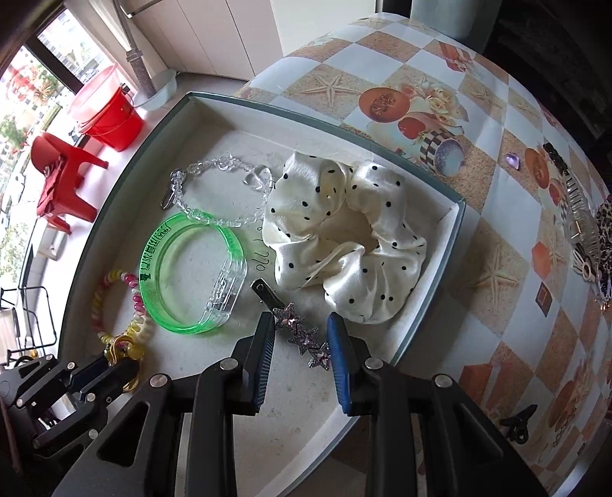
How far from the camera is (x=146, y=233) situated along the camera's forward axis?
6.06 inches

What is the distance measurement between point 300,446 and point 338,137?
0.192 m

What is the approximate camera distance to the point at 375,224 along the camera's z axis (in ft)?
0.356

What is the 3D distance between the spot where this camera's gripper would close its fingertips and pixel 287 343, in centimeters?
1.4

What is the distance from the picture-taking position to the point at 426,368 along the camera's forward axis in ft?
0.397

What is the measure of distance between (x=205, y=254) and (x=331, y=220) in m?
0.083

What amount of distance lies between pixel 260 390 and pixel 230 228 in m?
0.100

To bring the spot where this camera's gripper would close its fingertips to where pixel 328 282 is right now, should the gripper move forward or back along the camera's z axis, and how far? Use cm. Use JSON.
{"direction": "back", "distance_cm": 2.0}

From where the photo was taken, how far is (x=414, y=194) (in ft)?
0.387

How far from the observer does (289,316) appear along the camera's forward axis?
128 mm

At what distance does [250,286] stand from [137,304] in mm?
87

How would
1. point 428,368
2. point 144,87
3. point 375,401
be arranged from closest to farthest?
point 375,401, point 428,368, point 144,87

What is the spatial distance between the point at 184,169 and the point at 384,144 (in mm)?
153

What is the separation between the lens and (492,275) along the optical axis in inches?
4.89

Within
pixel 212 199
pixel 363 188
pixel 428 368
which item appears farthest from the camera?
pixel 212 199

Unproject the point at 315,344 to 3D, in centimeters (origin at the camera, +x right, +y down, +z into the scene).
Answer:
(0.9, 4.7, 12.6)

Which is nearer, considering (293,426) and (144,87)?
(293,426)

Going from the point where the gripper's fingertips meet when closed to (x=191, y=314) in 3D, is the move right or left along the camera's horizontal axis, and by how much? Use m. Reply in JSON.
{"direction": "left", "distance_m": 0.071}

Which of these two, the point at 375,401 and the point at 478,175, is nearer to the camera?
the point at 375,401

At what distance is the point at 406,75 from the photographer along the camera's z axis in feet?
0.532

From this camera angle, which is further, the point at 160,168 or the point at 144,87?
the point at 144,87

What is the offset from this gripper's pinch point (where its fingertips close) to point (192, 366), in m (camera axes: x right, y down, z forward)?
(-0.072, 0.033, 0.003)

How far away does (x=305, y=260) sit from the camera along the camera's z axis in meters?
0.108

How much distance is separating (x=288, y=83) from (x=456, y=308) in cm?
22.8

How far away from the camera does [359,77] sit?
165 mm

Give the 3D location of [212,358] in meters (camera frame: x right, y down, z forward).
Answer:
(-0.054, 0.061, 0.132)

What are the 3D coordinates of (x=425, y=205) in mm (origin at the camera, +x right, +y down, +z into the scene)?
(73, -32, 120)
